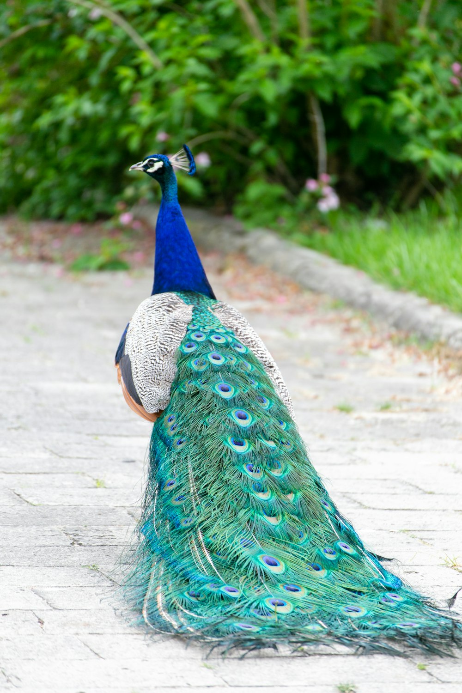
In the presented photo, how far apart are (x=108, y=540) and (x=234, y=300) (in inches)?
389

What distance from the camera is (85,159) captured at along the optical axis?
2205cm

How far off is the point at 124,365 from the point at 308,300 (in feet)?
29.8

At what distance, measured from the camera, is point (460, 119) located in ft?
56.0

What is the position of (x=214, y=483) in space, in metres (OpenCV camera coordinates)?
(-0.04, 0.38, 5.25)

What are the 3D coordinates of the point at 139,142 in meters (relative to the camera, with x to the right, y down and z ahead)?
(-0.92, -2.04, 19.20)

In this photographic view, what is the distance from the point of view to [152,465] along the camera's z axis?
19.2ft

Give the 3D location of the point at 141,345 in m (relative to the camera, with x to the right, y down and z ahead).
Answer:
(-0.30, 0.00, 6.38)

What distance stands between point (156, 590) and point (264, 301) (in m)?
11.1

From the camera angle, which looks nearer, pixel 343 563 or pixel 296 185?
pixel 343 563

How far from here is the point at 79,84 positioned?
838 inches

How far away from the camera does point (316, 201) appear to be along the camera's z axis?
19656mm

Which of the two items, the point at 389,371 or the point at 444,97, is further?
the point at 444,97

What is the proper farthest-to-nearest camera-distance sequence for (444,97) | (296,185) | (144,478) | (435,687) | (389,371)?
(296,185)
(444,97)
(389,371)
(144,478)
(435,687)

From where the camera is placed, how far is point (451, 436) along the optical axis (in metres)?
9.09

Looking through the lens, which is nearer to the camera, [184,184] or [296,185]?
[184,184]

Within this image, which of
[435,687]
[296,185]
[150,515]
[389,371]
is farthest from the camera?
[296,185]

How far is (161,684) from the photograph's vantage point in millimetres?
4246

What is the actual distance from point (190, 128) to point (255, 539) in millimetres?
14126

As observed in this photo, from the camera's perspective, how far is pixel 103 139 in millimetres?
19656

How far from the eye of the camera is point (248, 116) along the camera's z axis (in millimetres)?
19953

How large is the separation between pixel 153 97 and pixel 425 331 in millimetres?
6860

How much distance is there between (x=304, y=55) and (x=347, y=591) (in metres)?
12.5
